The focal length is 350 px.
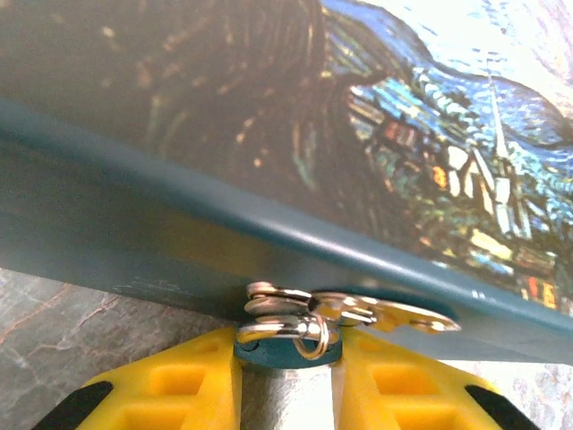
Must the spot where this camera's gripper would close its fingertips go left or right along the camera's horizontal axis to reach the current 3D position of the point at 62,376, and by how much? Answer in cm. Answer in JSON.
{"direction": "left", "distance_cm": 5.1}

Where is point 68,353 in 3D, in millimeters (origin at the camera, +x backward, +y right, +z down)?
(-81, -49, 32)

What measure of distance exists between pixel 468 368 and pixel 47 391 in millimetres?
147

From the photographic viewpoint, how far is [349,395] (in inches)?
2.72

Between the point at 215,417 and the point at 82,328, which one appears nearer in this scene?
the point at 215,417

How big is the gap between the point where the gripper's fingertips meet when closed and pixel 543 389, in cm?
14.8

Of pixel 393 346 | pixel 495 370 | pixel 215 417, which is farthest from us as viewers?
pixel 495 370

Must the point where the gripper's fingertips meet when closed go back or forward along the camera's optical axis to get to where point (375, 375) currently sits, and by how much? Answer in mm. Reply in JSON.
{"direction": "back", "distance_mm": 25}

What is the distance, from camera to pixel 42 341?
0.079m

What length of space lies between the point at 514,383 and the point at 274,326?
0.145 metres

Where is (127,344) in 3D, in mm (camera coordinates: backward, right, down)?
(-87, -39, 32)

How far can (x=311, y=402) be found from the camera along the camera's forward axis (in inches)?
4.17

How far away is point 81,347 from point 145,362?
22mm

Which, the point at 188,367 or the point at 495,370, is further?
the point at 495,370

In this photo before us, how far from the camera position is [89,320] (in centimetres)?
8.5

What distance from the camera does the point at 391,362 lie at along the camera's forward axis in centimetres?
7.2

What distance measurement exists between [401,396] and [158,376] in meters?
0.046

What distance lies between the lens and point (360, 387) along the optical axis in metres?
0.063

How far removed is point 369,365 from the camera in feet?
0.231

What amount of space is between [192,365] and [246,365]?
0.015 m

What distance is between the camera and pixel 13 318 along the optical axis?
7.8 centimetres

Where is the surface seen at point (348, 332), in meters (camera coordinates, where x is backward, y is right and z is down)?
(-0.086, 0.016, 0.029)

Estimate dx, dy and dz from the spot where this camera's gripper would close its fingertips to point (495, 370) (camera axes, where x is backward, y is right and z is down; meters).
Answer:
(-0.058, 0.092, 0.032)

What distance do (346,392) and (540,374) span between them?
0.151m

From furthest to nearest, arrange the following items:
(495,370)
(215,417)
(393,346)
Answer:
(495,370)
(393,346)
(215,417)

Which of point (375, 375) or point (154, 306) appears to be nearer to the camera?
point (375, 375)

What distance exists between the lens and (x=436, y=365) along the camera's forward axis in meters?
0.070
